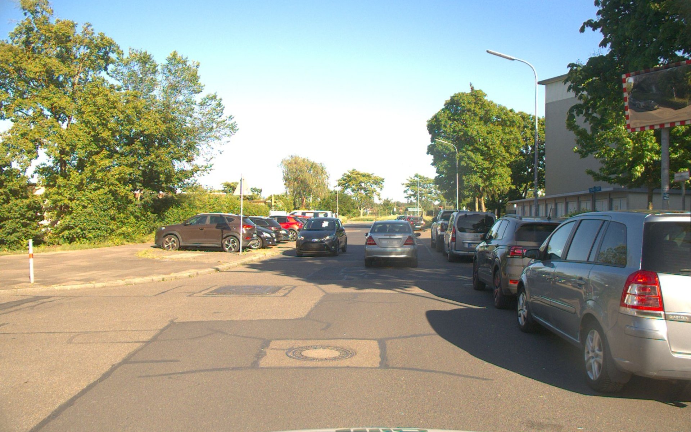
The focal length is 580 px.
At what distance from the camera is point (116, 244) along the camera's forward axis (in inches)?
1050

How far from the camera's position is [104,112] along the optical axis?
25.0 metres

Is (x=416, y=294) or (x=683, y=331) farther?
(x=416, y=294)

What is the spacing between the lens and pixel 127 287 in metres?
13.4

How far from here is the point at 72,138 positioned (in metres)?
24.1

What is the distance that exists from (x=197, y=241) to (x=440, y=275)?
13.2 metres

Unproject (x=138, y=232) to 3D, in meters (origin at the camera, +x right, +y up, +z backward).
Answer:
(-10.75, -0.95, -29.40)

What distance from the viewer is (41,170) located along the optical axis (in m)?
25.4

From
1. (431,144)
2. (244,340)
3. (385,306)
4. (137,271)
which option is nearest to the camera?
(244,340)

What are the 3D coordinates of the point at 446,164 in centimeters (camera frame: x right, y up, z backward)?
(1007, 481, -6117)

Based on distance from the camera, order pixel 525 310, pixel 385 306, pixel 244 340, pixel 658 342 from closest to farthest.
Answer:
pixel 658 342 → pixel 244 340 → pixel 525 310 → pixel 385 306

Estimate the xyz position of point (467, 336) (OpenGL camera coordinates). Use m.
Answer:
(1.50, -1.53, -7.51)

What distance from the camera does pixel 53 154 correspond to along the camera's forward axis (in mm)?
23275

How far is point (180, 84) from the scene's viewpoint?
3233 centimetres

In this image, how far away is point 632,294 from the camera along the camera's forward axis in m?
4.75

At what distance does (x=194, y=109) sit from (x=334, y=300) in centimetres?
2361

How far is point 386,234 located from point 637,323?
42.6 feet

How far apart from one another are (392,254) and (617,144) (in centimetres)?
968

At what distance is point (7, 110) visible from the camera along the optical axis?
81.5 ft

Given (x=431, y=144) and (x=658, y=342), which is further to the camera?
(x=431, y=144)

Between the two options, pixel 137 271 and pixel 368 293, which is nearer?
pixel 368 293

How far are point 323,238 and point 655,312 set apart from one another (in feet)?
61.9

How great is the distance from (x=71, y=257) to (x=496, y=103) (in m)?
50.6
